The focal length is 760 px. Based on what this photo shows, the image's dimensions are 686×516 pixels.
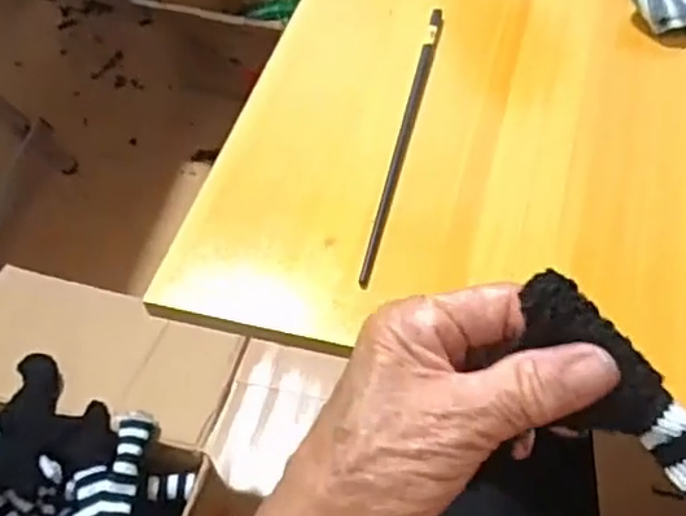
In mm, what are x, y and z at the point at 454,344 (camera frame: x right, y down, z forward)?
(39, 30, 260)

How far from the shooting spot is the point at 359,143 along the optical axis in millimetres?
474

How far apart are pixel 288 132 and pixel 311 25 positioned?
0.344 feet

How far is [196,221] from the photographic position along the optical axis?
44.4 centimetres

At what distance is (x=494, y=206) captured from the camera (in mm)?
444

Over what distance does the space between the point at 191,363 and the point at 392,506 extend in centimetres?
49.7

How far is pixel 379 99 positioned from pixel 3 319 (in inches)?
17.27

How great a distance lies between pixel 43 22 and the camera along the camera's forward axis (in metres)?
1.503

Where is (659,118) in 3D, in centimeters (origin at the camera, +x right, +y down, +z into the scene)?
(20.3, -9.0, 48.1)

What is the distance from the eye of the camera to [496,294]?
262 mm

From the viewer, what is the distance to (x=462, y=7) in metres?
0.557

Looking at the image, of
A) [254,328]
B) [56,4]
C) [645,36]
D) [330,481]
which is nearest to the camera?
[330,481]

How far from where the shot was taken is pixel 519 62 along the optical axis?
1.700 feet

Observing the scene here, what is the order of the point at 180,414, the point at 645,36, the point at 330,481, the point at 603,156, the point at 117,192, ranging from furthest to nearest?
the point at 117,192 > the point at 180,414 > the point at 645,36 > the point at 603,156 > the point at 330,481

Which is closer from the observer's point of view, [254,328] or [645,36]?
[254,328]

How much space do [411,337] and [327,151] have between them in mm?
241

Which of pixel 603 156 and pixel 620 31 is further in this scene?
pixel 620 31

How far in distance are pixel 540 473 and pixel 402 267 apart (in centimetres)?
13.5

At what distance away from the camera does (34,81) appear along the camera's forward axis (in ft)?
4.416

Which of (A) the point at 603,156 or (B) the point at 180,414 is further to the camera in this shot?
(B) the point at 180,414

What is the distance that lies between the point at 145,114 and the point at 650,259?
1.067m

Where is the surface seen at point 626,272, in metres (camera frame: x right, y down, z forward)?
(0.157, 0.008, 0.411)

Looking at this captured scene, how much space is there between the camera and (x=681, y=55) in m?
0.518
